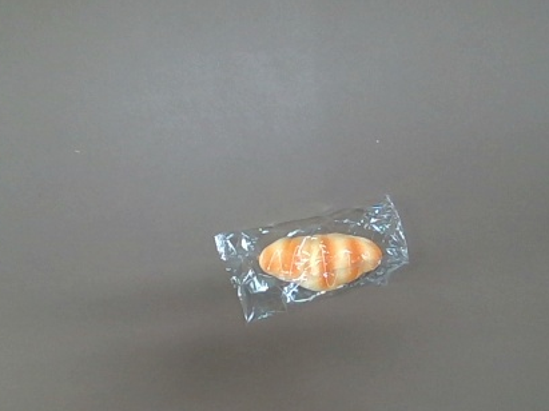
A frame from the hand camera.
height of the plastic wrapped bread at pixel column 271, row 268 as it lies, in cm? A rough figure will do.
2 cm

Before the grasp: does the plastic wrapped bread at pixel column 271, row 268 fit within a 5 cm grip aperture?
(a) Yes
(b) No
b

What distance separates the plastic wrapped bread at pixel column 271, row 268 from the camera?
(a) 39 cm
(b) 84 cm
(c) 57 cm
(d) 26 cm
c

